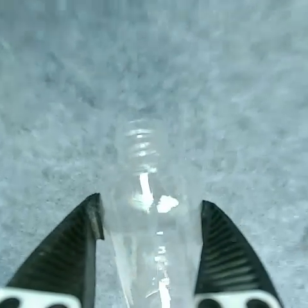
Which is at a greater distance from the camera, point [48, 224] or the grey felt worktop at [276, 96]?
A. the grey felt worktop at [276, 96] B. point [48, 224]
B

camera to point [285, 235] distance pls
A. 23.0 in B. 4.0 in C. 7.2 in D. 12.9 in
C

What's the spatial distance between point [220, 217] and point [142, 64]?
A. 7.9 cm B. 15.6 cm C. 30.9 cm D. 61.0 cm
A

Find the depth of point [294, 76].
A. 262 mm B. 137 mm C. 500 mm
B

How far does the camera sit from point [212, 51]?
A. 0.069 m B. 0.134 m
B

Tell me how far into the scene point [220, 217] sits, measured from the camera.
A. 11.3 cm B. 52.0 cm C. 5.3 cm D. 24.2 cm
A

